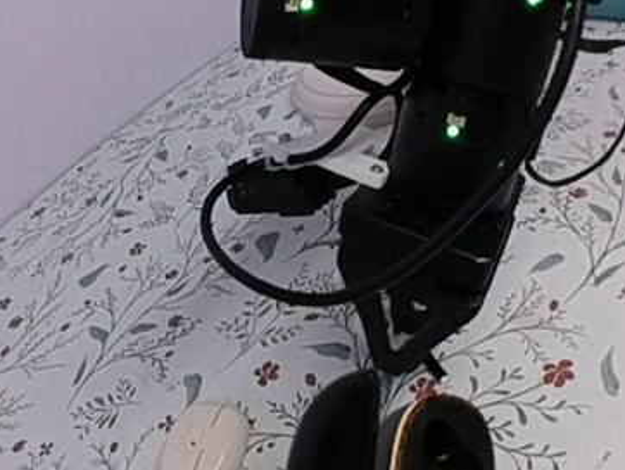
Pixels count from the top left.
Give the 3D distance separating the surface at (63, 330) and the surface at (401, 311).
approx. 28.5 cm
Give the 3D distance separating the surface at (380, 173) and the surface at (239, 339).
approx. 17.1 cm
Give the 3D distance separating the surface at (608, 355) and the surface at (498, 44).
approx. 18.2 cm
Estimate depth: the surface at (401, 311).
approx. 28.7 cm
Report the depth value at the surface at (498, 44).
approx. 20.0 cm
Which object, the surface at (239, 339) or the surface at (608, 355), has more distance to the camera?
the surface at (239, 339)
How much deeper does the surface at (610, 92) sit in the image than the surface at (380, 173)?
approx. 21.6 cm
